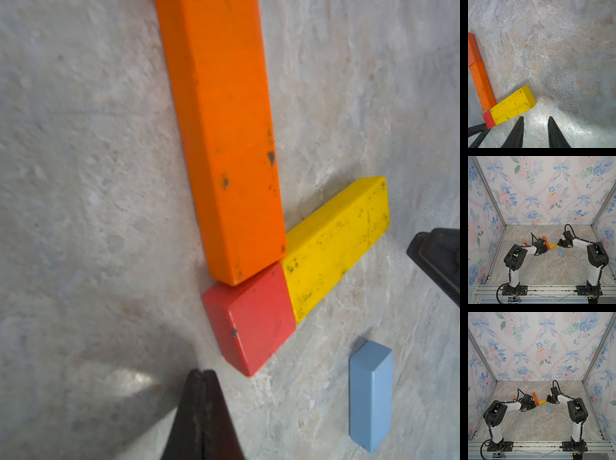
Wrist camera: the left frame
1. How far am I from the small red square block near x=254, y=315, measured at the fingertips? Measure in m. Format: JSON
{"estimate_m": 0.030}
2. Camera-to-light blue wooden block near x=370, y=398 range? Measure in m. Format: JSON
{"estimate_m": 0.163}
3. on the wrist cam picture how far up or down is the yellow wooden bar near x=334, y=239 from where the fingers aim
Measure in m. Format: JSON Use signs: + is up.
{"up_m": 0.033}
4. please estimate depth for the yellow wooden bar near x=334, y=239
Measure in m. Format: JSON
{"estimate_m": 0.117}
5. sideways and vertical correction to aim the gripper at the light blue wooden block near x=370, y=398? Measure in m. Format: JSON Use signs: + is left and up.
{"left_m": -0.106, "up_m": -0.072}
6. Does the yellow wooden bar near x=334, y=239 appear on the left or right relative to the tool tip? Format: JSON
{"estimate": "right"}
